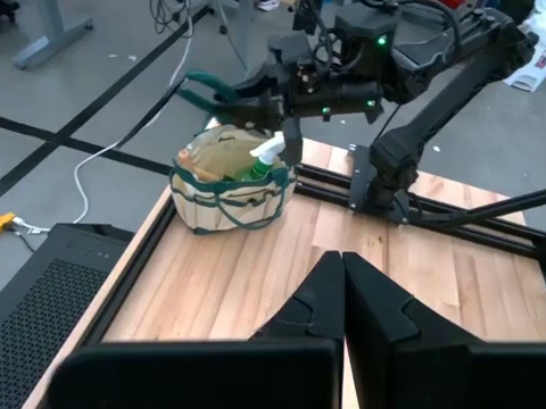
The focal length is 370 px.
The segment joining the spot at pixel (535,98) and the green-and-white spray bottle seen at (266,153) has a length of 3793 mm.
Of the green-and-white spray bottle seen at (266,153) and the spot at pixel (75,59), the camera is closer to the green-and-white spray bottle seen at (266,153).
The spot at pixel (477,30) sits 504 mm from the camera.
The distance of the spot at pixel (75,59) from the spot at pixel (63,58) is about 70 mm.
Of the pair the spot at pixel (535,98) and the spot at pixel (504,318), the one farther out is the spot at pixel (535,98).
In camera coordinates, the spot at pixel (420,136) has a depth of 617 mm.
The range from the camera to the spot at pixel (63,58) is 2476 mm.
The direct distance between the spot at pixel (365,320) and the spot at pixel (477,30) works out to 582 mm.
